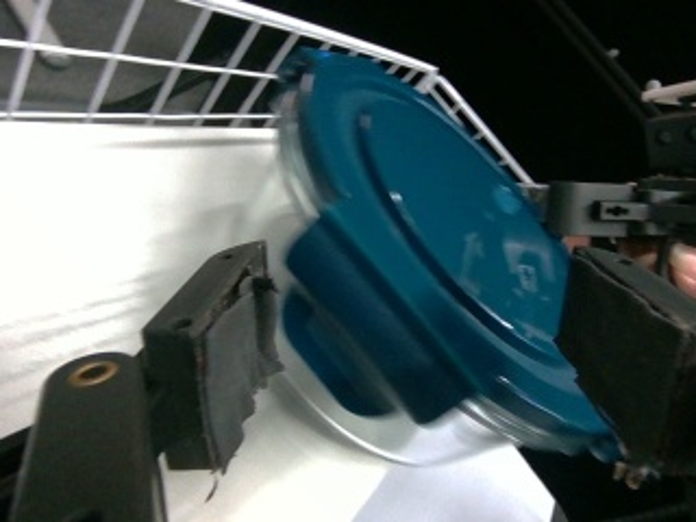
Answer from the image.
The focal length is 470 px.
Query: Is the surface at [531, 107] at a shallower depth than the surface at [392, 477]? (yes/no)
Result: no
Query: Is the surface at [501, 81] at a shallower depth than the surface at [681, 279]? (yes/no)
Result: no
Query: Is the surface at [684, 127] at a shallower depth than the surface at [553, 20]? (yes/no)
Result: yes
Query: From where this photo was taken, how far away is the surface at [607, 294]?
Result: 83 mm
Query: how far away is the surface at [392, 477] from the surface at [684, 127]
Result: 347 mm
